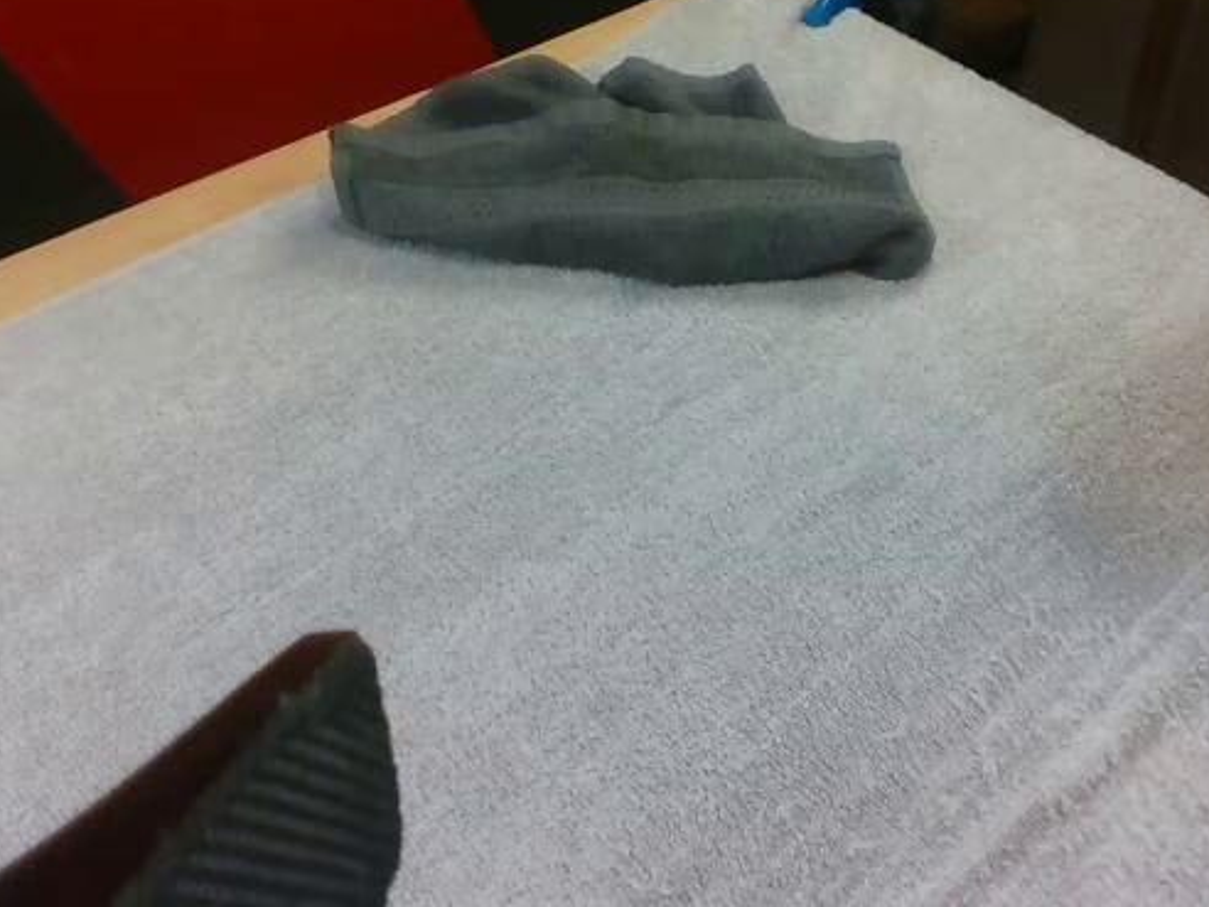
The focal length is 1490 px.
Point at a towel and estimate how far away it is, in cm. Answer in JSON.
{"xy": [664, 175], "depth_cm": 68.7}
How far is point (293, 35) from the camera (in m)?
1.034
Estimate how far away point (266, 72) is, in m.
1.035
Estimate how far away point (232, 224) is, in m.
0.654
